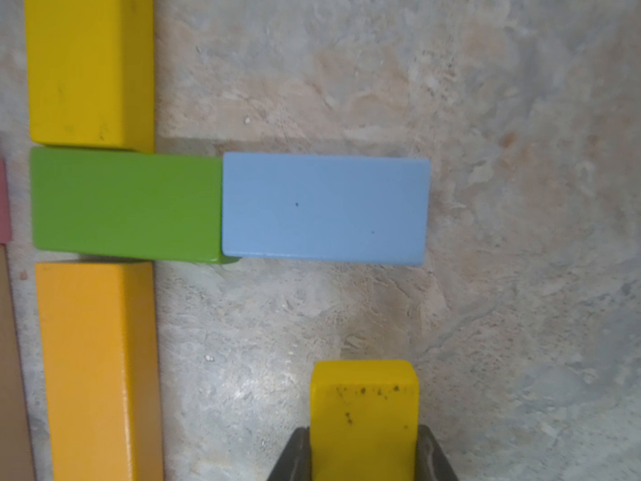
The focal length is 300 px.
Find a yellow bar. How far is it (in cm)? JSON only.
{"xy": [364, 402], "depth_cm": 8.2}
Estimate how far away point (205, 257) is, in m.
0.094
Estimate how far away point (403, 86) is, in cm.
9.9
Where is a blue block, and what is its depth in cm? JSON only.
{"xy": [323, 207], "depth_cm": 9.0}
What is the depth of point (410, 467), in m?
0.084
